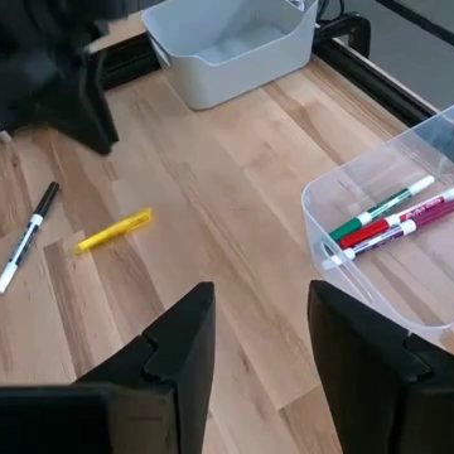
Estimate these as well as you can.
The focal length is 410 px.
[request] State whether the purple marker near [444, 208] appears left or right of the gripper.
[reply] Right.
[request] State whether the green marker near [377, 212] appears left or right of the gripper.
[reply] Right.
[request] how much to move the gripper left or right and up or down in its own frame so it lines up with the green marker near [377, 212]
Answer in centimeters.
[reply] 12 cm right, 6 cm down.
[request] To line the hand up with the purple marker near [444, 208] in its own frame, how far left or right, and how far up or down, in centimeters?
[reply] 18 cm right, 6 cm down.
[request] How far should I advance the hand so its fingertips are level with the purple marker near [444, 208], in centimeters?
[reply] 25 cm.
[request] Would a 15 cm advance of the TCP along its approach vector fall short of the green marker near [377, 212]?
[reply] Yes.
